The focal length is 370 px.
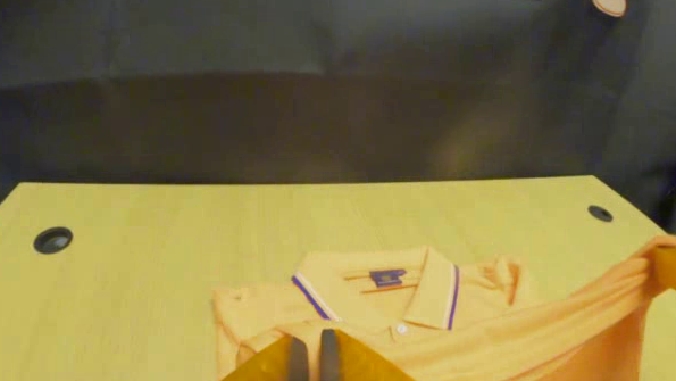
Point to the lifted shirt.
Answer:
[493, 345]

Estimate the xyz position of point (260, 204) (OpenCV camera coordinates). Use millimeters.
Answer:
(-110, 23, 508)

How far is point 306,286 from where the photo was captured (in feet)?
1.236

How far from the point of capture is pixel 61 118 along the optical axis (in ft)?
1.437

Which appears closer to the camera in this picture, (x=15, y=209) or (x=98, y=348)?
(x=98, y=348)

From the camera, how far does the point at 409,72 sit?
50.3 cm

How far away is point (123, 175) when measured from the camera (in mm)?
515

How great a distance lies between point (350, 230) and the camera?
48.0 cm

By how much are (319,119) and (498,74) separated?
0.309 meters

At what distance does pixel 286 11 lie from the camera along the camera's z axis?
42.5 centimetres

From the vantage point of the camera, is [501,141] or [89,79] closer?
[89,79]

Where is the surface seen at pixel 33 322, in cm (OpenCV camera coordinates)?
(-31.8, 16.9, 26.1)

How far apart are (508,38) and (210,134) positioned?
1.648 feet

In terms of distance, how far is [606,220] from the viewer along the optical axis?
0.559 metres

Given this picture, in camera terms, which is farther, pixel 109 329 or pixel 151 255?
pixel 151 255

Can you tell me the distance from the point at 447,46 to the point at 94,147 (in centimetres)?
57.6

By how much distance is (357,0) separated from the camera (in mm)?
430

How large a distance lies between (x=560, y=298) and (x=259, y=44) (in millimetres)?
553
